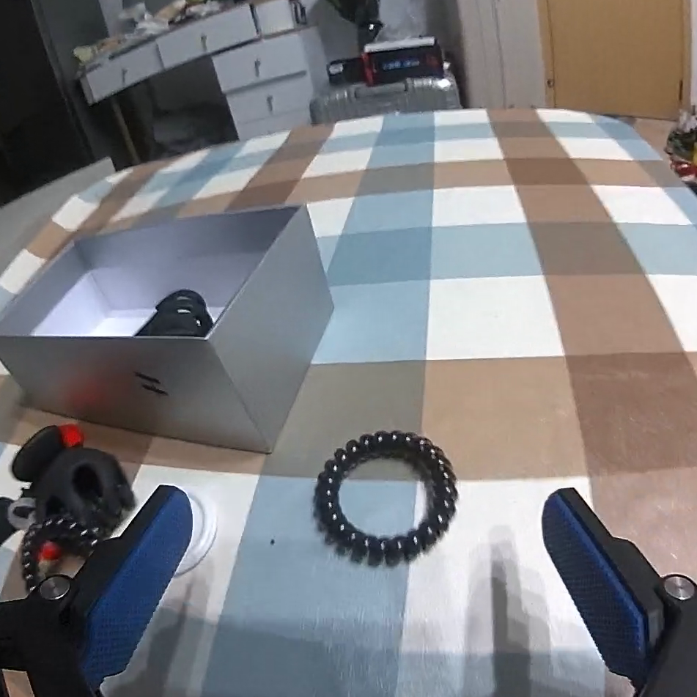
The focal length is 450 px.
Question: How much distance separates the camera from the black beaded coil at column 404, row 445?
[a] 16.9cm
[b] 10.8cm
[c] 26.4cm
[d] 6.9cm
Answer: a

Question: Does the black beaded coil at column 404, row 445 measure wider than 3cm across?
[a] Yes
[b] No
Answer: a

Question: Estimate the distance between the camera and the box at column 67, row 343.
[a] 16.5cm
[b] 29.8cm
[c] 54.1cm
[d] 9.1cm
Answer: a

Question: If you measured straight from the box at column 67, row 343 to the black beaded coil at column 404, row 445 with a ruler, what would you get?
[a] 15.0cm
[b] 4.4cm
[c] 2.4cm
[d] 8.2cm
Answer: a

